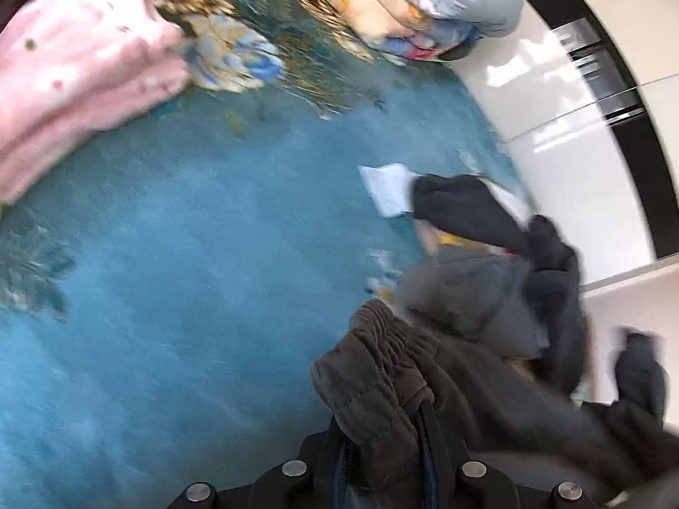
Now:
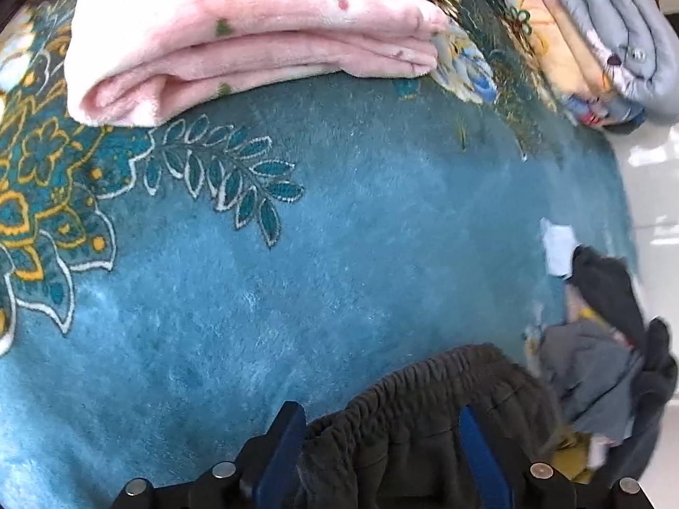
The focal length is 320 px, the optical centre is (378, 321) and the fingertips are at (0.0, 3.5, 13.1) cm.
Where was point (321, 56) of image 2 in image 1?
[63, 133]
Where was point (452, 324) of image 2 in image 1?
[262, 311]
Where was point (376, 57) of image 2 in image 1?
[118, 103]
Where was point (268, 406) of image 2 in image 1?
[106, 453]
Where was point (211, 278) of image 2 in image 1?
[30, 367]
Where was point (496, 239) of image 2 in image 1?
[298, 208]
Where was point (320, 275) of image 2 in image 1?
[107, 325]
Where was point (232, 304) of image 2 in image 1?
[49, 380]
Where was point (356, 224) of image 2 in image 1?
[126, 264]
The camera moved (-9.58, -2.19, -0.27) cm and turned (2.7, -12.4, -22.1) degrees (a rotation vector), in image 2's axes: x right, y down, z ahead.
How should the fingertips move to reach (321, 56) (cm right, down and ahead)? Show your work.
Same point in image 1: (63, 133)
Lens distortion: too large to triangulate
Depth by eye ≈ 16.5 cm
Right of the camera ≈ -4.0 cm
Down from the camera ≈ -18.7 cm
Offset = (right, down, depth) − fingertips = (-4.0, -18.7, 16.5) − (0.0, 3.5, 13.1) = (-4.0, -22.2, 3.4) cm
Between the fingers? no
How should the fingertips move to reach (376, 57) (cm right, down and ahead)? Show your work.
Same point in image 1: (118, 103)
Lens distortion: too large to triangulate
Depth by eye ≈ 19.8 cm
Right of the camera ≈ -0.2 cm
Down from the camera ≈ -21.9 cm
Offset = (right, down, depth) − fingertips = (-0.2, -21.9, 19.8) − (0.0, 3.5, 13.1) = (-0.2, -25.4, 6.7) cm
Between the fingers? no
